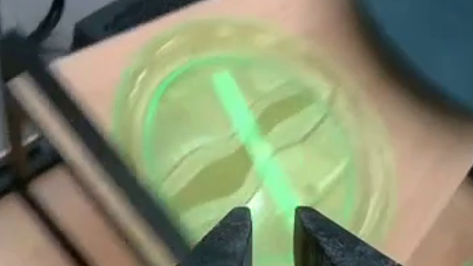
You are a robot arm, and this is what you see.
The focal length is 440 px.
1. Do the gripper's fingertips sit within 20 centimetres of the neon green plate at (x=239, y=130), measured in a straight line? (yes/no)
Yes.
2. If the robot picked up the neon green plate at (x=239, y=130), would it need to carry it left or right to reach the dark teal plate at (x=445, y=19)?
Right.
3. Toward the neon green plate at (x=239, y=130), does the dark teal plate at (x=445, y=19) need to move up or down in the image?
Down.
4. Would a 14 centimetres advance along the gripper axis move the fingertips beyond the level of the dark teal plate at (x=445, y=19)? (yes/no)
No.
